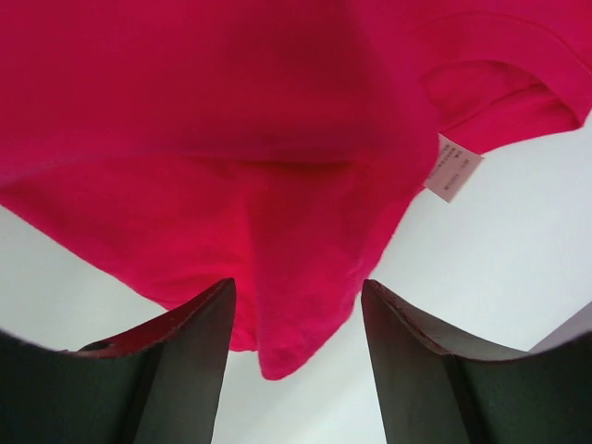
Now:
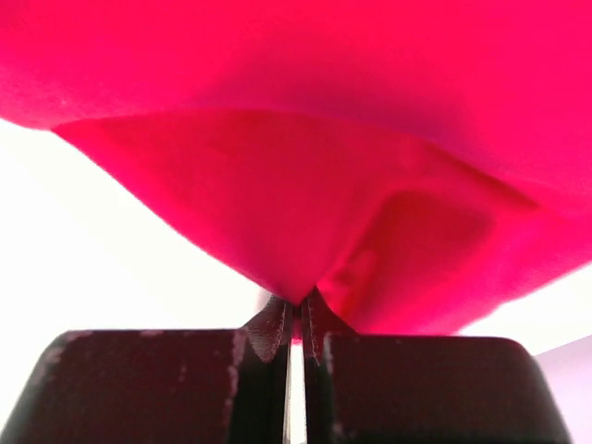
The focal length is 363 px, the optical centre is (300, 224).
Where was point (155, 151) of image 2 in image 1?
[54, 208]
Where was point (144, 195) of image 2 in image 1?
[57, 238]
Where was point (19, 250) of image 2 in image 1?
[20, 307]
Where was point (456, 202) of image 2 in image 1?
[284, 183]
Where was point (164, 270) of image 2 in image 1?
[126, 304]
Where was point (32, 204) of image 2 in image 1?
[14, 270]
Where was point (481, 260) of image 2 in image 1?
[322, 222]
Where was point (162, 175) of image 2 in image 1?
[63, 222]
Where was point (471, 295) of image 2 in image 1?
[329, 254]
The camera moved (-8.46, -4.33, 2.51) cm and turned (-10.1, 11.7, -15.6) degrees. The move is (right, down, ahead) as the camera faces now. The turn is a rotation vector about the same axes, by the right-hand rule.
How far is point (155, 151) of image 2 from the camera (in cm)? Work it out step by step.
Match in image 1: (54, 208)
Lens distortion: small
Without the rotation = (54, 208) rotated by (10.1, -11.7, 15.6) degrees = (-61, 40)
Shift in x = -61 - 155 = -216 px
Pixels from centre = -61 - 300 = -361 px
Depth = (focal length * move right - pixels from centre * move ahead) / shift = (363 * (-8.46) - (-361) * 2.51) / (-216) = (-3070.98 - (-906.11)) / (-216) = -2164.87 / (-216) = 10.0 cm
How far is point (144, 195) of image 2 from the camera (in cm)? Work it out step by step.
Match in image 1: (57, 238)
Lens distortion: small
Without the rotation = (57, 238) rotated by (10.1, -11.7, 15.6) degrees = (-62, 79)
Shift in x = -62 - 144 = -206 px
Pixels from centre = -62 - 300 = -362 px
Depth = (focal length * move right - pixels from centre * move ahead) / shift = (363 * (-8.46) - (-362) * 2.51) / (-206) = (-3070.98 - (-908.62)) / (-206) = -2162.36 / (-206) = 10.5 cm
